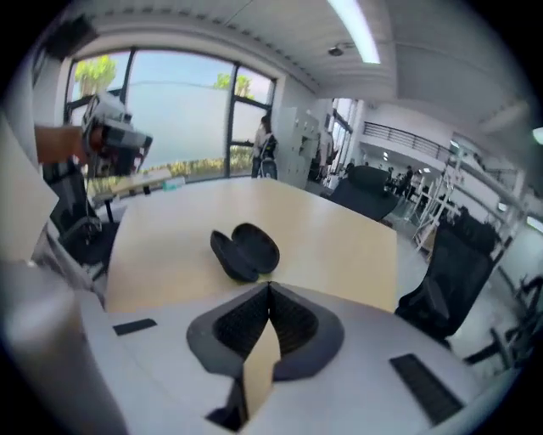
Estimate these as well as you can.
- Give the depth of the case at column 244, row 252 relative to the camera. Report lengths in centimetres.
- 31.0 centimetres.
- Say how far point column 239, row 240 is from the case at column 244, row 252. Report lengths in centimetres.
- Estimated: 4.4 centimetres.
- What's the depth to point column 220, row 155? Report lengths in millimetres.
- 2145 millimetres.
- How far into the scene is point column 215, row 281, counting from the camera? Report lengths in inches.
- Depth: 9.5 inches.
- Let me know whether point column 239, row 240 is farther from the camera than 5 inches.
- yes
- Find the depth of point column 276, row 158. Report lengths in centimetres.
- It's 251.1 centimetres away.
